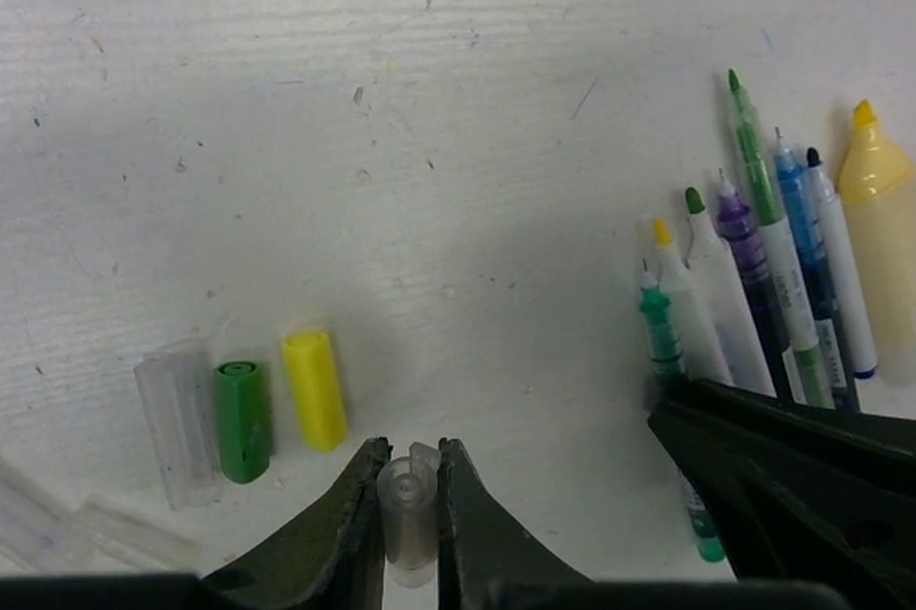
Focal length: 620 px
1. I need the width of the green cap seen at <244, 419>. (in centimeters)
Somewhere near 1.3 cm.
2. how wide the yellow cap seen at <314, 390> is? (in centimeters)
That'd be about 1.3 cm.
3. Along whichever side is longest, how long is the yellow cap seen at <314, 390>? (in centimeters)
Around 3.3 cm long.
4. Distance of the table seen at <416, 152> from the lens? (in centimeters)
It's roughly 15.3 cm from the lens.
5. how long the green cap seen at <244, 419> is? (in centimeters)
close to 3.3 cm
